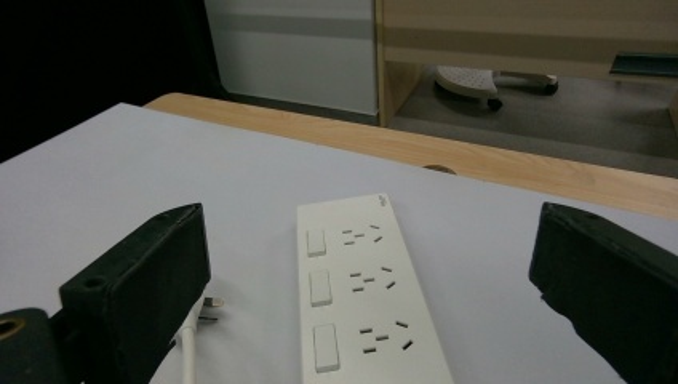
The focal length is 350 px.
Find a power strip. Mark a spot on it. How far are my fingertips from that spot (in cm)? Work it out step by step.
Where the fingertips would meet: pixel (365, 212), depth: about 11.2 cm
Power strip: pixel (360, 295), depth: about 23.9 cm
Forward = object depth - fingertip depth = 23.9 - 11.2 = 12.7 cm
Right of the fingertips: about 0.6 cm
Down from the fingertips: about 6.5 cm
Straight-line distance = sqrt(forward^2 + right^2 + down^2) = sqrt(12.7^2 + 0.6^2 + 6.5^2) = 14.3 cm
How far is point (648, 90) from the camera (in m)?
1.64
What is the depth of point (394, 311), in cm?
22.7
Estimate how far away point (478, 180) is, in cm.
35.7
